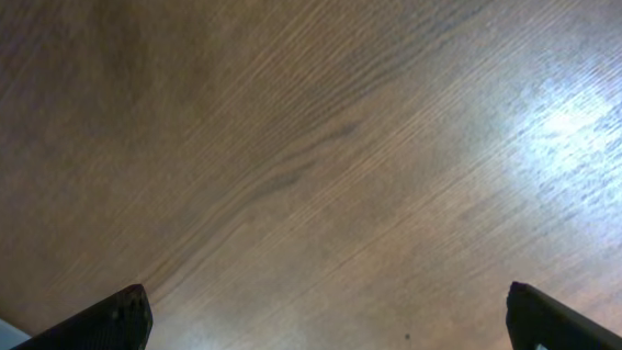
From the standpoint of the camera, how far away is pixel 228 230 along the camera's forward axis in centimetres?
26.5

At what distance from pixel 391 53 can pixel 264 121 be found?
0.287 ft

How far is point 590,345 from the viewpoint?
6.3cm

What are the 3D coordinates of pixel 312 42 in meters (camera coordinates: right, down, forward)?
(0.001, -0.077, 0.207)

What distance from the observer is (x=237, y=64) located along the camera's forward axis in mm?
215

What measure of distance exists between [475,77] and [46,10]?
0.255m

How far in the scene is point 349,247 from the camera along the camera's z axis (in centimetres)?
26.4

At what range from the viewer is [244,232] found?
0.264m

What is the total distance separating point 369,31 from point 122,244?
236 millimetres

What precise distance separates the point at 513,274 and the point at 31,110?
359mm

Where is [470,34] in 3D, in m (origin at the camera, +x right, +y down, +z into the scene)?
(0.091, -0.080, 0.199)

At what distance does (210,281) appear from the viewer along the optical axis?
28.6cm

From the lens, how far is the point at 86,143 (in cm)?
24.3

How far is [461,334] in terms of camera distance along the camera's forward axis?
293 millimetres

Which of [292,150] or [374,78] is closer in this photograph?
[374,78]

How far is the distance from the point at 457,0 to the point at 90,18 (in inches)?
8.31

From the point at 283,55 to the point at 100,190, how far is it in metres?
0.165

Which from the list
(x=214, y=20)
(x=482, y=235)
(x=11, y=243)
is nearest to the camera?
(x=214, y=20)

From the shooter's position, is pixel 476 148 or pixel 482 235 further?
pixel 482 235

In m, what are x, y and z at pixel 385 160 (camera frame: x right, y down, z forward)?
(0.049, -0.009, 0.234)

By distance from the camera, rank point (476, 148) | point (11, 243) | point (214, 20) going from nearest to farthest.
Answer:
point (214, 20) < point (476, 148) < point (11, 243)

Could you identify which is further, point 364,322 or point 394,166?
point 364,322

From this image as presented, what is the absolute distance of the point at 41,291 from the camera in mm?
303
